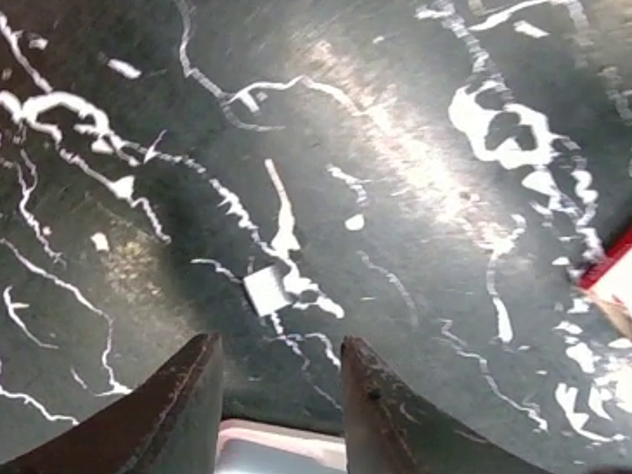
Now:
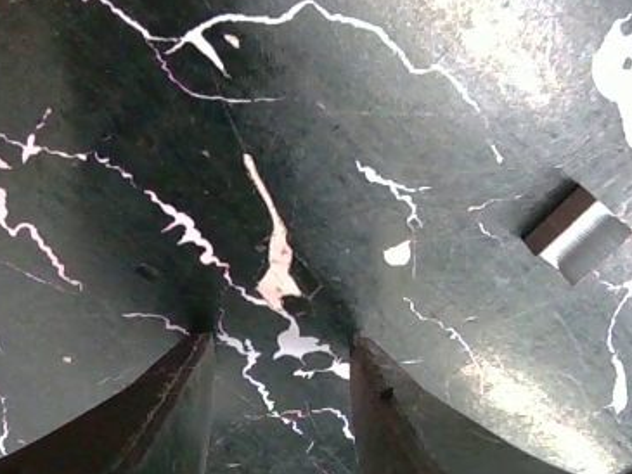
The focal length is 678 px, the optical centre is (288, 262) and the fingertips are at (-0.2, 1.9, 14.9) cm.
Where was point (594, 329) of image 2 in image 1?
[478, 277]
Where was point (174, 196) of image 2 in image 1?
[227, 182]
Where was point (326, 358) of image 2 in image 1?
[314, 295]
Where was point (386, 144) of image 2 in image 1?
[345, 154]
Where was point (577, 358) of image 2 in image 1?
[471, 299]
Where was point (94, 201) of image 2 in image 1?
[182, 185]
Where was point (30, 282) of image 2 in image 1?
[139, 237]
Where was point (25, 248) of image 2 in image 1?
[139, 214]
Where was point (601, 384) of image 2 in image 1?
[489, 320]
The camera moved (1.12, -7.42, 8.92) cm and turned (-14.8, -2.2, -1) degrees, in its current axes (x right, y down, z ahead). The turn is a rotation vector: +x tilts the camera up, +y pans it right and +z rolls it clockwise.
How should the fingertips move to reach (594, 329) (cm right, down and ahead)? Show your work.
In image 1: (478, 277)
Lens distortion: small
Corrected for the turn = (478, 277) rotated by (14.8, 2.2, 1) degrees = (514, 102)
Shift in y = 102 - 329 = -227 px
Pixels from centre = 102 - 262 = -160 px
Depth = (focal length * move down - pixels from centre * move ahead) / shift = (678 * (-7.42) - (-160) * 8.92) / (-227) = (-5030.76 - (-1427.2)) / (-227) = -3603.56 / (-227) = 15.9 cm
Right of the camera = (x - centre x) * depth / focal length = (594 - 288) * 15.9 / 678 = 7.2 cm
Down from the camera = (y - centre y) * depth / focal length = (329 - 262) * 15.9 / 678 = 1.6 cm
From the fingertips = (right, down, depth) - fingertips = (7.2, 1.6, 15.9) - (-0.2, 1.9, 14.9) = (7.4, -0.3, 1.0) cm
If I closed now, would that point be between the fingertips? no
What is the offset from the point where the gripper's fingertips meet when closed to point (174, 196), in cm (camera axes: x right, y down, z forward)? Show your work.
In image 1: (227, 182)
Lens distortion: small
Corrected for the turn = (227, 182) rotated by (14.8, 2.2, 1) degrees = (253, -6)
Shift in y = -6 - 196 = -202 px
Pixels from centre = -6 - 262 = -268 px
Depth = (focal length * move down - pixels from centre * move ahead) / shift = (678 * (-7.42) - (-268) * 8.92) / (-202) = (-5030.76 - (-2390.56)) / (-202) = -2640.2 / (-202) = 13.1 cm
Right of the camera = (x - centre x) * depth / focal length = (174 - 288) * 13.1 / 678 = -2.2 cm
Down from the camera = (y - centre y) * depth / focal length = (196 - 262) * 13.1 / 678 = -1.3 cm
From the fingertips = (right, down, depth) - fingertips = (-2.2, -1.3, 13.1) - (-0.2, 1.9, 14.9) = (-2.0, -3.2, -1.8) cm
If I closed now, would that point be between the fingertips? no
